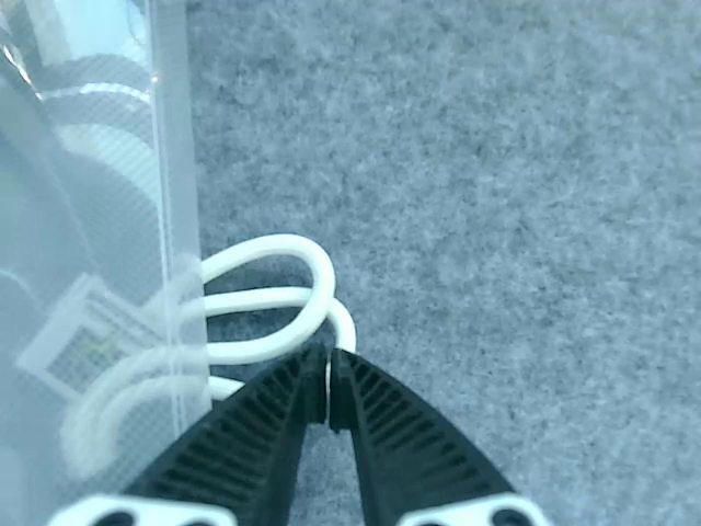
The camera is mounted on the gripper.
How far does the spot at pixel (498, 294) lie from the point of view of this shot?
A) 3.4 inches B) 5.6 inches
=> B) 5.6 inches
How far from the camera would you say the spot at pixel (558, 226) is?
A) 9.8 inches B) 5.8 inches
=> B) 5.8 inches
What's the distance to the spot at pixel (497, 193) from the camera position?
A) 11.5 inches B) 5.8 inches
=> B) 5.8 inches
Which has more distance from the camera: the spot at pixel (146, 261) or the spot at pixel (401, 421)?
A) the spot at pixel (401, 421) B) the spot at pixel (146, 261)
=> B) the spot at pixel (146, 261)
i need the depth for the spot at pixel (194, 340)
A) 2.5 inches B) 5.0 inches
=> B) 5.0 inches
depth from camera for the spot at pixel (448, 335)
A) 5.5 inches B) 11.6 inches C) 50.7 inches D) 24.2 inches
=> A) 5.5 inches
